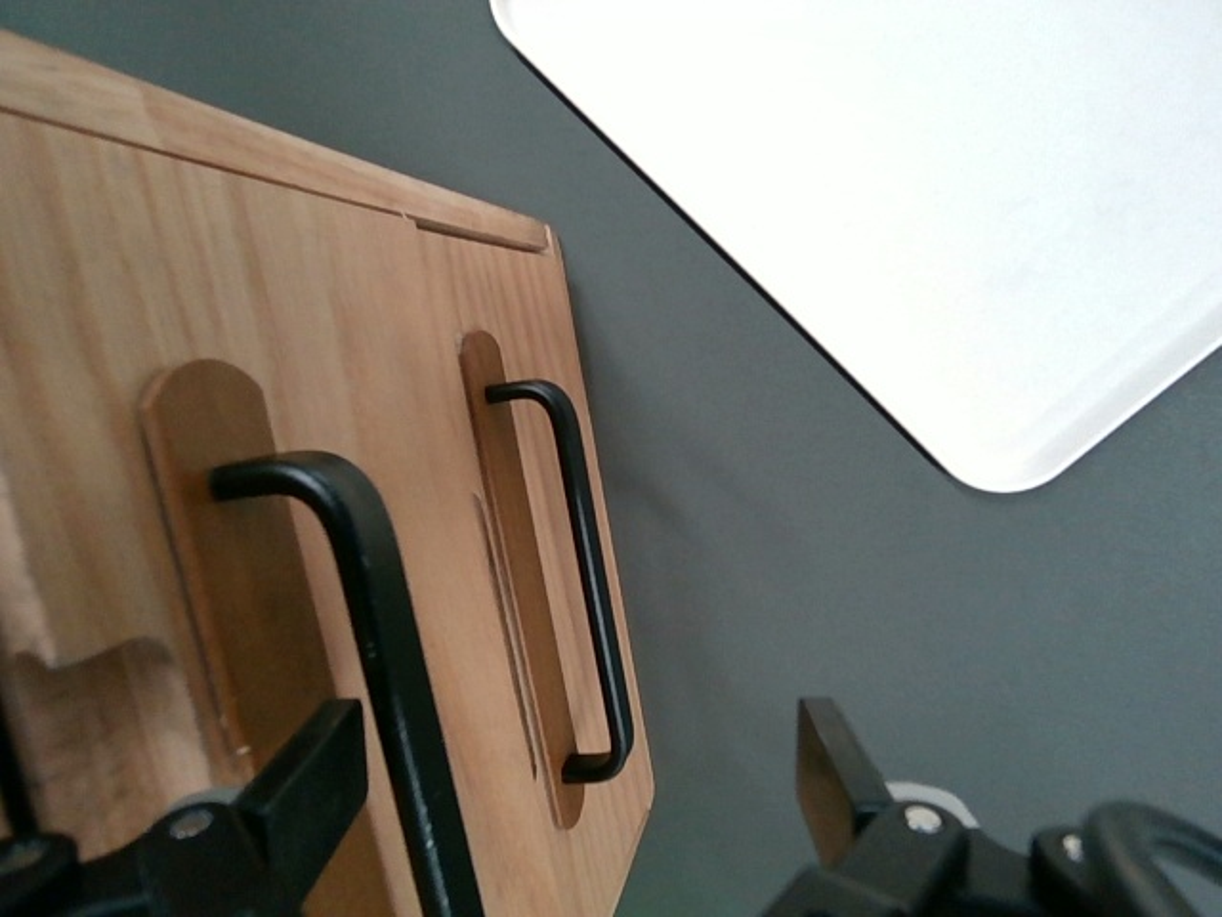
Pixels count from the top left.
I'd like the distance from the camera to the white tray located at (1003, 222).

34.1 centimeters

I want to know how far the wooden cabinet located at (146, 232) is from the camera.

14.4 centimeters

